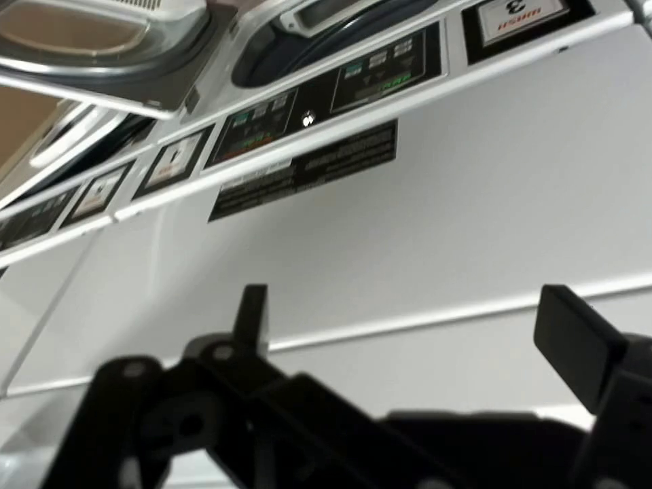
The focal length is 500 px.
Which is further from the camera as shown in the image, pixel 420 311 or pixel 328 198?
pixel 328 198

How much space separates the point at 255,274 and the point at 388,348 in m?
0.164

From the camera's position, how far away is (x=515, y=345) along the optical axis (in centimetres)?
28.2

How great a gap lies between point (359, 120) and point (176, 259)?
24.7 centimetres

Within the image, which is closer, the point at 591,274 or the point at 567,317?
the point at 567,317

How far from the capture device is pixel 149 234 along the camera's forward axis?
2.017ft

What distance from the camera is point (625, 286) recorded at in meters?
0.272

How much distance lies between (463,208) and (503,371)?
0.132 m

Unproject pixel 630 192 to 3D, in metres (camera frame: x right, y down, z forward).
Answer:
(0.182, -0.031, 0.306)

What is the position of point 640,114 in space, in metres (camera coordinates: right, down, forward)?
(0.210, -0.087, 0.342)

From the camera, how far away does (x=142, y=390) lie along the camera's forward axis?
10.0cm

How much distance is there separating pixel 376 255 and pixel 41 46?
0.727m

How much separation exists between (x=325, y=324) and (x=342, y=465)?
28.8cm

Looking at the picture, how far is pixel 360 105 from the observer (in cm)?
53.9

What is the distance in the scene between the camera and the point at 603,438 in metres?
0.083

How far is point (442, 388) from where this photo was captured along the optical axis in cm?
28.7

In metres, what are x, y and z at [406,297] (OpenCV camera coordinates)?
(0.054, 0.036, 0.341)

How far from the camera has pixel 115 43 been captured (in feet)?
2.824

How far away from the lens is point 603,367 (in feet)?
0.424

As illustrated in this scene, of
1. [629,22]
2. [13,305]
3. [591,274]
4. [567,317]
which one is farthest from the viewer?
[13,305]

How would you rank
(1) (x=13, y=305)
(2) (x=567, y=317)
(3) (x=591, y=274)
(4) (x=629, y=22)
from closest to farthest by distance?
(2) (x=567, y=317), (3) (x=591, y=274), (4) (x=629, y=22), (1) (x=13, y=305)

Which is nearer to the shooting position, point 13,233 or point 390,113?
point 390,113

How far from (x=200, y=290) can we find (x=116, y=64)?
527 millimetres
